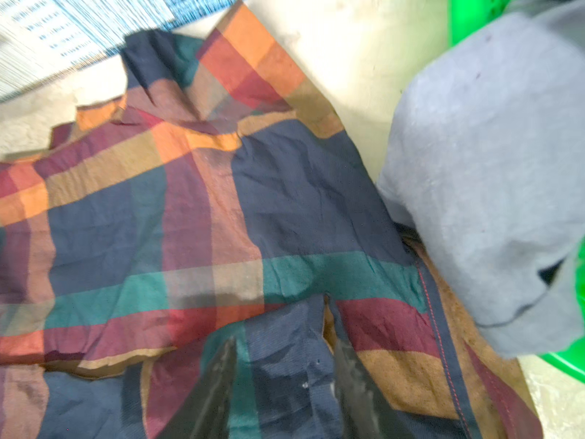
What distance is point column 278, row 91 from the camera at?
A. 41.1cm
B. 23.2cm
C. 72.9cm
B
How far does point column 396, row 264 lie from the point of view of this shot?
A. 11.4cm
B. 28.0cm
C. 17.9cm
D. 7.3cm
C
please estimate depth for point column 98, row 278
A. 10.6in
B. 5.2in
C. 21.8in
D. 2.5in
A
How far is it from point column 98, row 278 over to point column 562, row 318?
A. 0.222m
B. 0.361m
B
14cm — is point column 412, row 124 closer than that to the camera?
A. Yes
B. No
A
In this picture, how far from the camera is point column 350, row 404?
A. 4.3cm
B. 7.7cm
B
